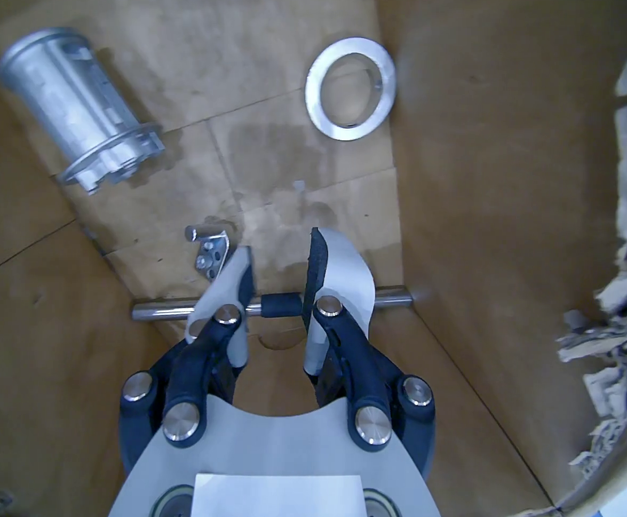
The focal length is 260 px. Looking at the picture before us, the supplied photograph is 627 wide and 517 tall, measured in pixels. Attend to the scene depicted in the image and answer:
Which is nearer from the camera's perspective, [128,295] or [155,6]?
[155,6]

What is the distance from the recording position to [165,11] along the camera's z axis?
119 mm

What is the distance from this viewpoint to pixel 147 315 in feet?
0.647

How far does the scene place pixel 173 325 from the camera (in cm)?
22.1

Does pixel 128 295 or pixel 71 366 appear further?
pixel 128 295

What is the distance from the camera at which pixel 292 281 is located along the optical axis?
0.709 ft

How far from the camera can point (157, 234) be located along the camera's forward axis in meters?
0.181

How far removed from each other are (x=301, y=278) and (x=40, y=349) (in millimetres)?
168

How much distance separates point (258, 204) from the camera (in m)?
0.181

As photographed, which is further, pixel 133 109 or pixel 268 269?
pixel 268 269

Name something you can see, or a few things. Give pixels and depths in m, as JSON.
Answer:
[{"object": "small bracket", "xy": [207, 254], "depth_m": 0.179}, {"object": "rod", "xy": [165, 311], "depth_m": 0.199}, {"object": "sleeve", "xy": [279, 304], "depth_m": 0.209}]

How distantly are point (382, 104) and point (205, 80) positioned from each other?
0.345ft

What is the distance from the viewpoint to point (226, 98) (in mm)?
146

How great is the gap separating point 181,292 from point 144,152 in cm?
12.2

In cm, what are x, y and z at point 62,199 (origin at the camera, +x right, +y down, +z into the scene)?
(-17.2, -4.0, 15.4)

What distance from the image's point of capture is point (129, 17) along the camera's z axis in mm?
117

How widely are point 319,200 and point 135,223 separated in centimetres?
13.4

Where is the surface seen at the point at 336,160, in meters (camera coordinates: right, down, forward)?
(0.014, -0.066, 0.173)
